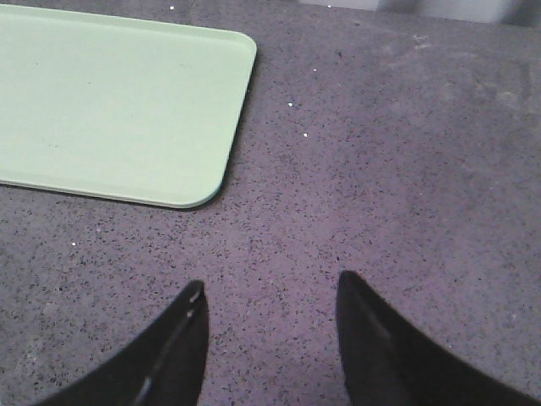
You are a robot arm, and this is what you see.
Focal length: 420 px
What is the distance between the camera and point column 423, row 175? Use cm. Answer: 40.1
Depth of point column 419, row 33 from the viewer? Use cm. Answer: 55.1
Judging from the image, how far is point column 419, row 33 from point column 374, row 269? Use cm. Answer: 36.3
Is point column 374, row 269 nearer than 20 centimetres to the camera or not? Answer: no
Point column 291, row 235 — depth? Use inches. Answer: 13.9
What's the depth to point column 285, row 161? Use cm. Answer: 40.4
